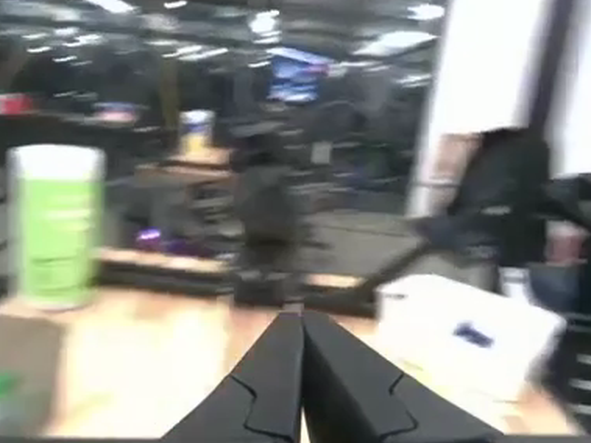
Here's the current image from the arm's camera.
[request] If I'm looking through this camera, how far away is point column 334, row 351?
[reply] around 84 mm
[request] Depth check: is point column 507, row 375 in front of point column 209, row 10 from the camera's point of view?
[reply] yes
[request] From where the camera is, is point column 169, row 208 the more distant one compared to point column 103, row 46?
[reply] no
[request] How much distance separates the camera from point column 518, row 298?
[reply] around 761 mm
